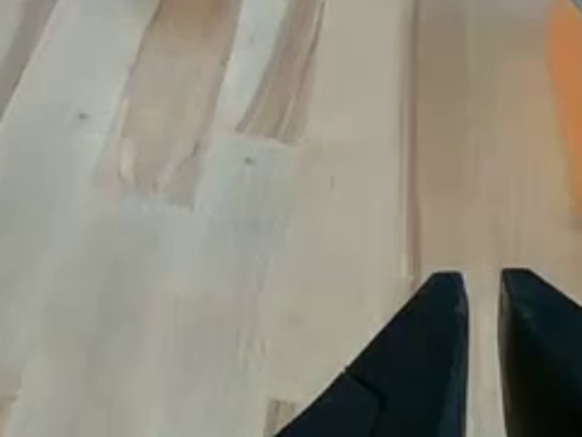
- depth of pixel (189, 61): 402 millimeters
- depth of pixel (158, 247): 338 millimeters
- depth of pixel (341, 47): 429 millimeters
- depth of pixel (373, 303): 341 millimeters
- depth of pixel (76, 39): 395 millimeters
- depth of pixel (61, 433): 290 millimeters
